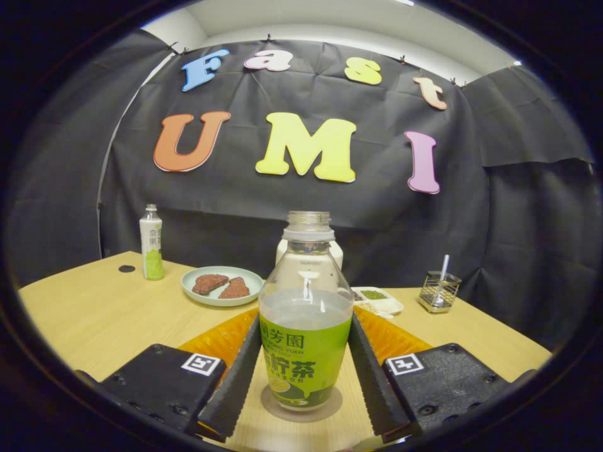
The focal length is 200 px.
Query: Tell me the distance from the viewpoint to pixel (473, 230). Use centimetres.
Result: 68.0 centimetres
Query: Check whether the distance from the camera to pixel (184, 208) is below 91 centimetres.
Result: Yes
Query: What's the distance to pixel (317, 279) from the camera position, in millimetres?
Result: 116 millimetres
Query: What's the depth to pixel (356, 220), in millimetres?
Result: 661 millimetres
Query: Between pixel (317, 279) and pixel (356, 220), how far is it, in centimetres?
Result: 57.5 centimetres
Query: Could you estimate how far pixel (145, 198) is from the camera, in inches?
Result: 23.3 inches
